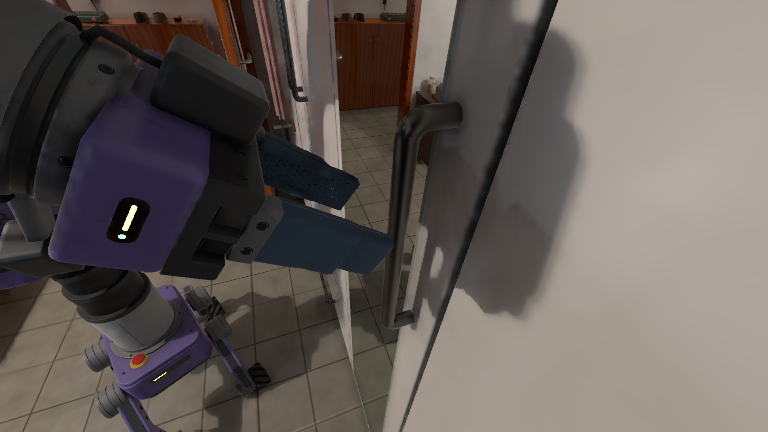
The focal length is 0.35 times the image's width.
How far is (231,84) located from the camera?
107 mm

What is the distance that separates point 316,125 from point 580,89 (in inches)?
27.42

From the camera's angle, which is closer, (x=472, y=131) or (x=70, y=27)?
(x=70, y=27)

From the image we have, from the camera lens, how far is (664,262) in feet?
0.285

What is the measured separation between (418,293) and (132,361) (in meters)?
1.035

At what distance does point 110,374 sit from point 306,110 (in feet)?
4.488

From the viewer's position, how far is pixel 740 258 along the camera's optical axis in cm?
7.2

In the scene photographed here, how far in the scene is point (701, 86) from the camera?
72 mm

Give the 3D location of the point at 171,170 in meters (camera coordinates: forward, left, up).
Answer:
(0.087, 0.064, 0.014)

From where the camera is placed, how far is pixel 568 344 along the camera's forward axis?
0.127 m

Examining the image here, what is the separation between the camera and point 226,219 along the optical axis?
11.3 cm

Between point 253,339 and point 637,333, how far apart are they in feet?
4.959

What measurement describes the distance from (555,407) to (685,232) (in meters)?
0.108

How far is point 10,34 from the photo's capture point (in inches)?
3.05

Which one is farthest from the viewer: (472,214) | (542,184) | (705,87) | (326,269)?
(472,214)

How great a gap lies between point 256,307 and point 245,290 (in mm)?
131

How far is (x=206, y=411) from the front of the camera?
1.120m

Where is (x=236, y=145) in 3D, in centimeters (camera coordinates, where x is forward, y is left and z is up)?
(12.0, 6.1, 2.9)

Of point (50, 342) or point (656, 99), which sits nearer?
point (656, 99)

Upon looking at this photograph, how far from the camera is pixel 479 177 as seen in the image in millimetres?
161

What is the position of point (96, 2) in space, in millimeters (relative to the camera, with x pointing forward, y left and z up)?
(2327, 2312, 1717)

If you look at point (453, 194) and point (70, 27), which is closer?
point (70, 27)

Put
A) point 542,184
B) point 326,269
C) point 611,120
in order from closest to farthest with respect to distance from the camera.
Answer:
point 611,120
point 542,184
point 326,269
